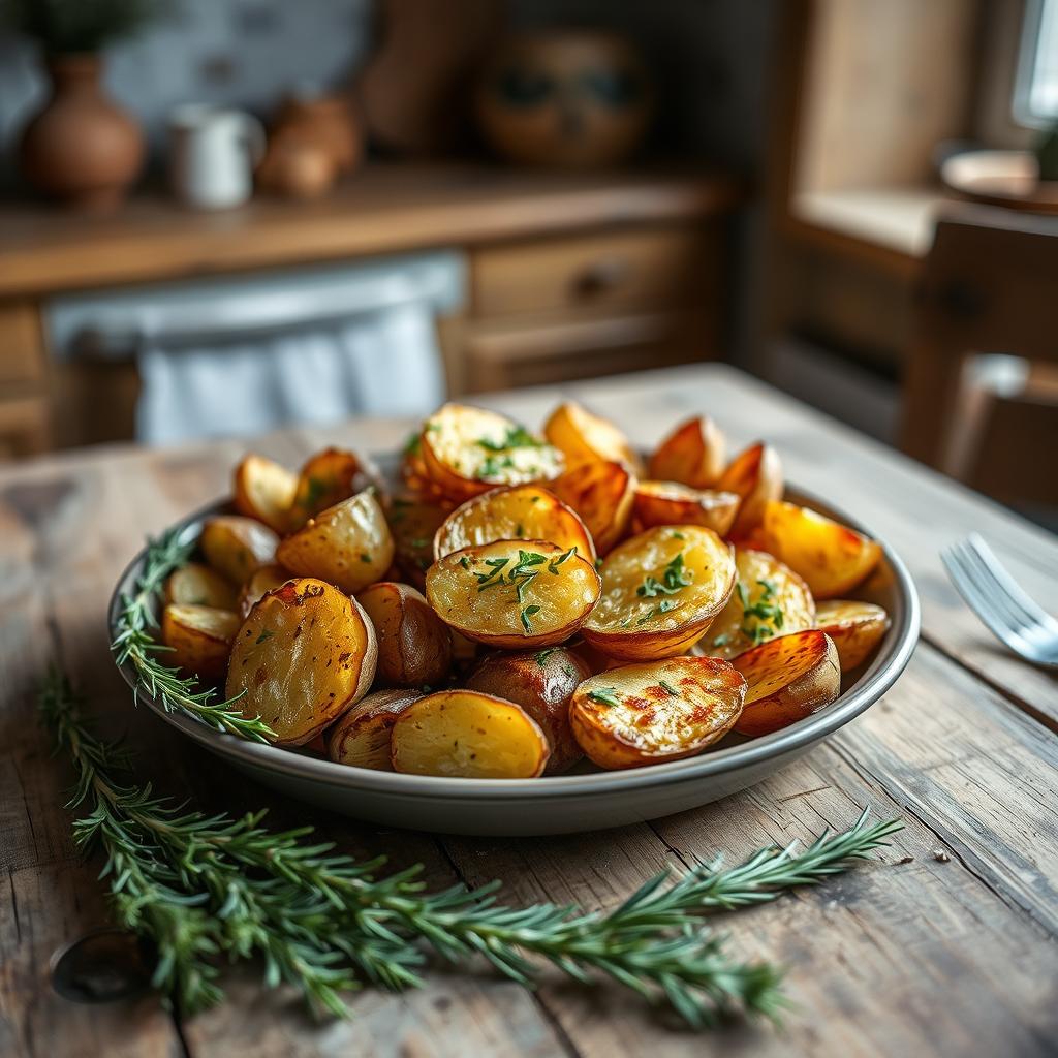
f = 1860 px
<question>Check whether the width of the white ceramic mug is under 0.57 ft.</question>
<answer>yes</answer>
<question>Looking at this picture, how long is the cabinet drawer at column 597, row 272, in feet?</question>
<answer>I'd say 1.0 ft.</answer>
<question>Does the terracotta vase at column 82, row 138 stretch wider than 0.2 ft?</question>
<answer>yes</answer>
